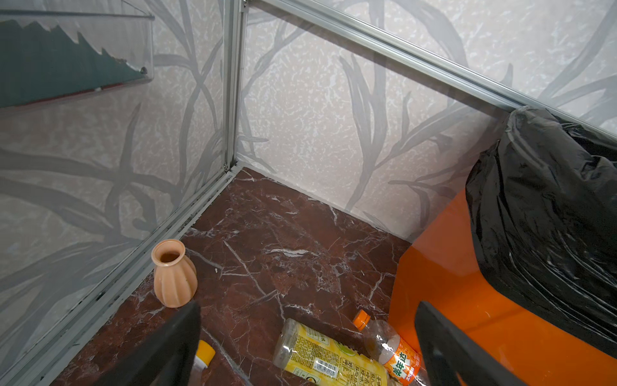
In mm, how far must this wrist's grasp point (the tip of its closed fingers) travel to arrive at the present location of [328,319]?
375

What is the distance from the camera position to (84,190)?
1.023 feet

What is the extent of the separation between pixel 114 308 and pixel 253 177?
37.9cm

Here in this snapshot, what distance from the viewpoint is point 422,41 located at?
0.394m

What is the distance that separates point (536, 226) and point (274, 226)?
442 mm

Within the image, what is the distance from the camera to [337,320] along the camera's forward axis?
42.5cm

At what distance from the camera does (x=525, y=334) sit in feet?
0.849

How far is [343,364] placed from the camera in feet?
1.059

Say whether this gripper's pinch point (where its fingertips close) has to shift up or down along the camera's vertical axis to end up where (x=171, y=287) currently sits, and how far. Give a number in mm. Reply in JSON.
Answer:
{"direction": "down", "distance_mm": 76}

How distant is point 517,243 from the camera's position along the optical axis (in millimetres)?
232

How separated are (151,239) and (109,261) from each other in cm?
8.0

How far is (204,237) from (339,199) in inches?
14.76

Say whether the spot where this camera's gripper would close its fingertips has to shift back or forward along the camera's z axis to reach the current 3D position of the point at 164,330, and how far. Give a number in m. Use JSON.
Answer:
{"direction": "back", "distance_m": 0.018}

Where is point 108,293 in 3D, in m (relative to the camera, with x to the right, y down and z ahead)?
(-0.348, 0.164, 0.377)

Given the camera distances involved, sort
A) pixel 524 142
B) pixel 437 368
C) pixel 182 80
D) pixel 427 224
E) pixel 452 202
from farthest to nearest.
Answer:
pixel 427 224
pixel 452 202
pixel 182 80
pixel 524 142
pixel 437 368

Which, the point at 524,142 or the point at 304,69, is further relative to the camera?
the point at 304,69

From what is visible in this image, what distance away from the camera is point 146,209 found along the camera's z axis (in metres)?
0.441

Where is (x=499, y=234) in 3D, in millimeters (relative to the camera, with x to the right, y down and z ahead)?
(227, 46, 254)

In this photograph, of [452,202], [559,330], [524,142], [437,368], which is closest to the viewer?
[437,368]

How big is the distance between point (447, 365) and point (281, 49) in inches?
20.85

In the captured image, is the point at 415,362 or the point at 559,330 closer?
the point at 559,330

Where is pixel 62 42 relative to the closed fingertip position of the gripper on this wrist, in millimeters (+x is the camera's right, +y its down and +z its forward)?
(-191, -161, 75)

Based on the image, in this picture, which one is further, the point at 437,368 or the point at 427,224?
the point at 427,224

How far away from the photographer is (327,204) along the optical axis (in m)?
0.632

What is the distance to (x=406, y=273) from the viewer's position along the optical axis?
0.483 meters

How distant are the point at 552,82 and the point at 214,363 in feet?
2.326

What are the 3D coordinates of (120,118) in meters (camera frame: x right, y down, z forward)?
(-0.277, -0.102, 0.320)
